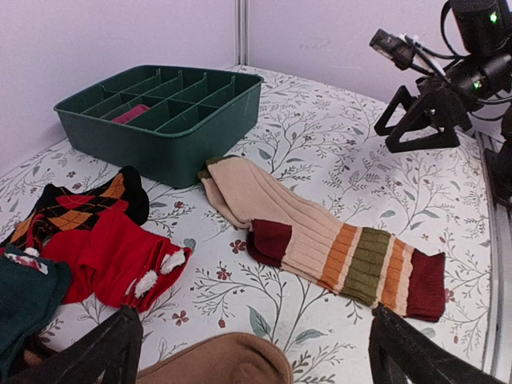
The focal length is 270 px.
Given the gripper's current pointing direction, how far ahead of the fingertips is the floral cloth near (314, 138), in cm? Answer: 37.2 cm
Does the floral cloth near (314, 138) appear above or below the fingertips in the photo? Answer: above
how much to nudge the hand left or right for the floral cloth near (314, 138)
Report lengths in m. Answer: 0.099 m to the right
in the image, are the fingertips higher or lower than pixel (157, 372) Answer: higher
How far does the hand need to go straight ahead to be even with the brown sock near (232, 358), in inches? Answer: 1.7 in
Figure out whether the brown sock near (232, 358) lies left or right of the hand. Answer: left
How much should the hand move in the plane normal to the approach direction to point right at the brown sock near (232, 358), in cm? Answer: 1.6 cm to the left and 10.2 cm down
